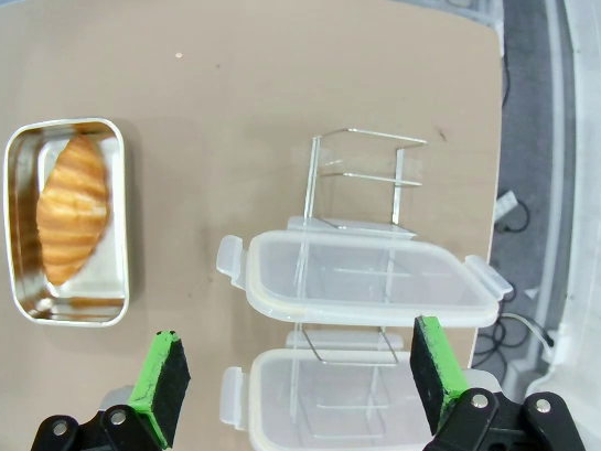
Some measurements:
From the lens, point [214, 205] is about 15 inches away.
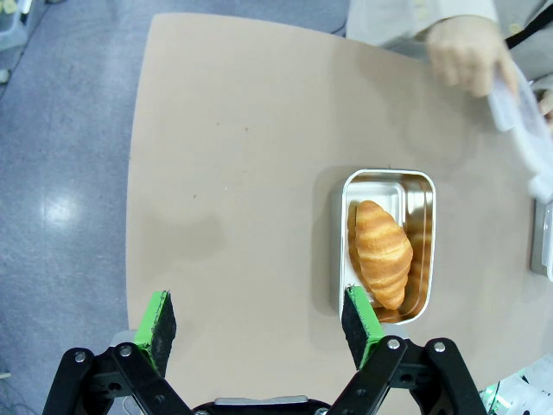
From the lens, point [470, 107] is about 16 inches away.
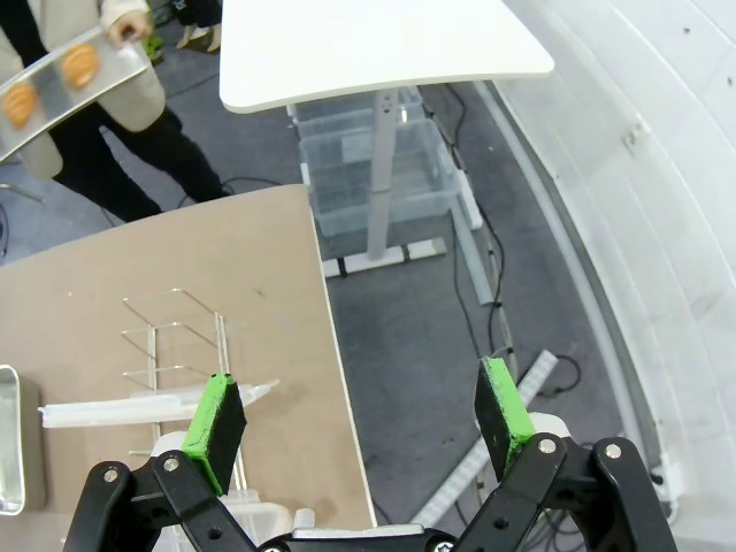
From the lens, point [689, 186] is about 34 inches away.
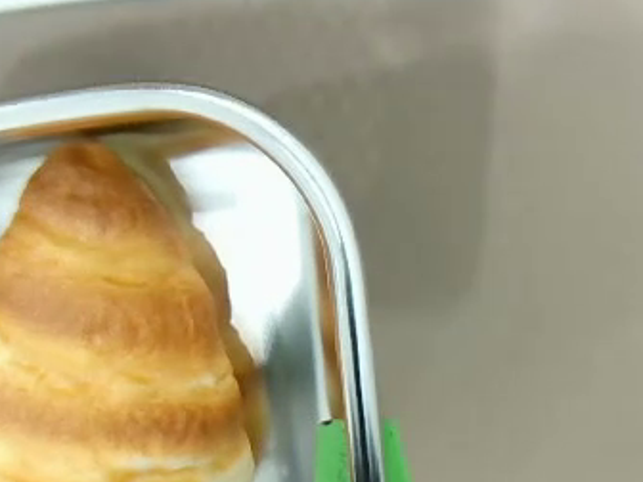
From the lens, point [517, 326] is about 8 inches away.
